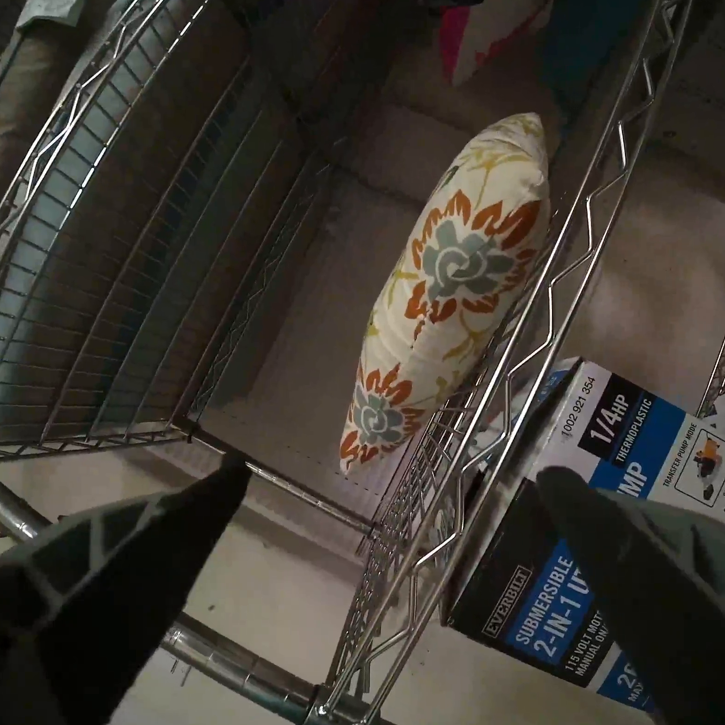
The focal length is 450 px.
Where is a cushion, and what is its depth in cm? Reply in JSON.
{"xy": [462, 268], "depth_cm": 29.1}
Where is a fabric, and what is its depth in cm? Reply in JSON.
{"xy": [14, 105], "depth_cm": 33.8}
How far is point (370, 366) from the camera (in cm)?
38.8
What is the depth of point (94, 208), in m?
0.36
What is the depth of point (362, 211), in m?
0.87
